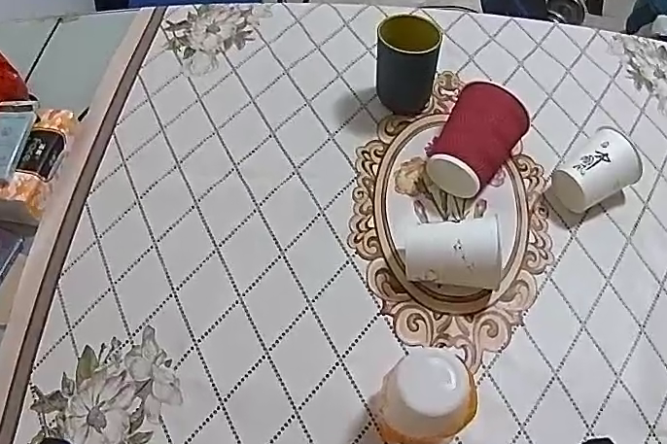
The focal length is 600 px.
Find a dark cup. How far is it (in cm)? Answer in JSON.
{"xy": [407, 64], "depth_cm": 60.7}
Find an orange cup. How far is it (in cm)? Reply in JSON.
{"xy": [424, 399], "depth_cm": 42.6}
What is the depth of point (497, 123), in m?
0.585
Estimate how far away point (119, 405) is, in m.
0.517
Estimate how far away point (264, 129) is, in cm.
67.5
